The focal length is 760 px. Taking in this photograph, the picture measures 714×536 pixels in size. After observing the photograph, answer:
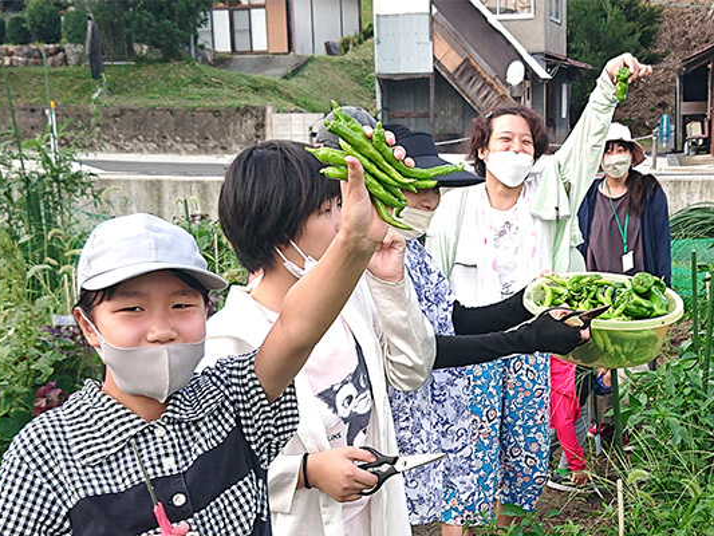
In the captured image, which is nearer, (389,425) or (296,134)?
(389,425)

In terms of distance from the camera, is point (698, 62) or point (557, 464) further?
point (698, 62)

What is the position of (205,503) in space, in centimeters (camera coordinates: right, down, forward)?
(-27, 42, 136)

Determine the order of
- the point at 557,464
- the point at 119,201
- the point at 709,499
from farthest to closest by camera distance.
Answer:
1. the point at 119,201
2. the point at 557,464
3. the point at 709,499

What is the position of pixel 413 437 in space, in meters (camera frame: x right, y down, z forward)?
(0.18, 0.55, 2.47)

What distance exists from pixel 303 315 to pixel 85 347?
6.40 feet

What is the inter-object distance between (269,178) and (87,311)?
549mm

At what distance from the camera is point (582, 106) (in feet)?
73.8

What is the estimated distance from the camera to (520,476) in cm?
300

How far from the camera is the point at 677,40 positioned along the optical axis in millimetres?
22657

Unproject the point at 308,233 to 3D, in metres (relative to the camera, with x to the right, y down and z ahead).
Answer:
(-0.11, -0.08, 1.79)

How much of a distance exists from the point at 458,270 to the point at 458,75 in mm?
15631

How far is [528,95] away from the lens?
1829cm

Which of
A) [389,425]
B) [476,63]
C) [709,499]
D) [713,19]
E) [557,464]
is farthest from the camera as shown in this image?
[713,19]

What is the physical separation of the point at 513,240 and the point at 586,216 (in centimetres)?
147

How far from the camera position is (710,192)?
7229 millimetres

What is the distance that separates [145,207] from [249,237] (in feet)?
23.5

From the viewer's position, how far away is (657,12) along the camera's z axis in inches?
845

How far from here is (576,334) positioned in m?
2.14

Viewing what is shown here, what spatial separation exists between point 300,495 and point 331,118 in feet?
2.80

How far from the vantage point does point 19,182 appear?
4676 millimetres

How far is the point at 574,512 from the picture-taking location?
10.9 ft

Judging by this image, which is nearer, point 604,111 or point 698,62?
point 604,111
